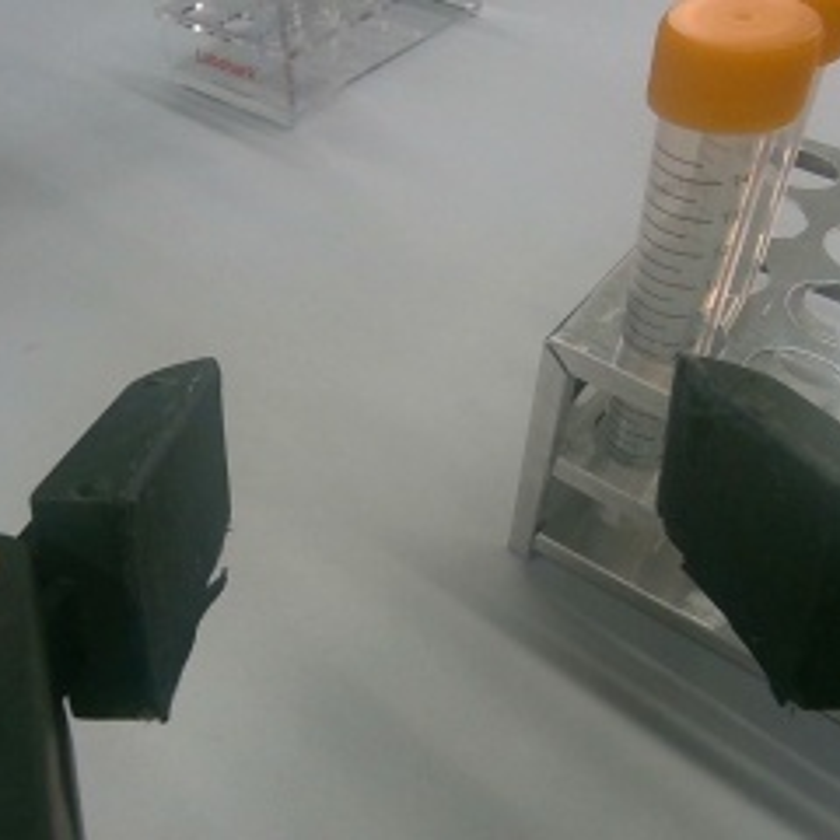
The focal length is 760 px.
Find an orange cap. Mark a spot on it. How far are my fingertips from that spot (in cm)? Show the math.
Where the fingertips would meet: pixel (451, 464), depth ≈ 11.2 cm
Orange cap: pixel (733, 64), depth ≈ 9.5 cm
Ahead = object depth − fingertip depth = 9.5 − 11.2 = -1.7 cm
Right of the fingertips ≈ 3.4 cm
Down from the fingertips ≈ -5.1 cm
Straight-line distance = √(ahead² + right² + down²) = √((-1.7)² + 3.4² + (-5.1)²) = 6.4 cm
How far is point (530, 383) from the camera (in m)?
0.23
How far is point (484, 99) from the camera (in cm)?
35.0
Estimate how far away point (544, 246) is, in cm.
27.8
